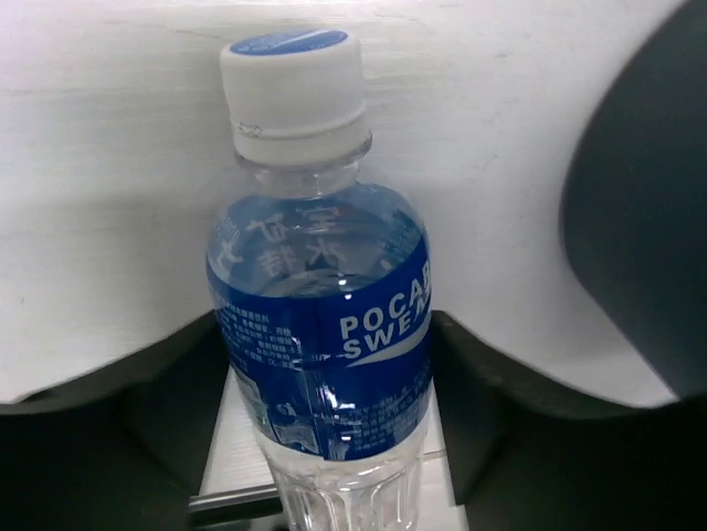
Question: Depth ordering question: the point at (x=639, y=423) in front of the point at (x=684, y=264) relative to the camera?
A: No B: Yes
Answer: B: Yes

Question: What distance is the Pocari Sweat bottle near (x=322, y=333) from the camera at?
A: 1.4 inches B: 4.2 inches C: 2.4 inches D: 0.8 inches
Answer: B: 4.2 inches

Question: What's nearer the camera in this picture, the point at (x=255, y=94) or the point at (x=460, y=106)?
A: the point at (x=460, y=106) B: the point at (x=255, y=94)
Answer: B: the point at (x=255, y=94)

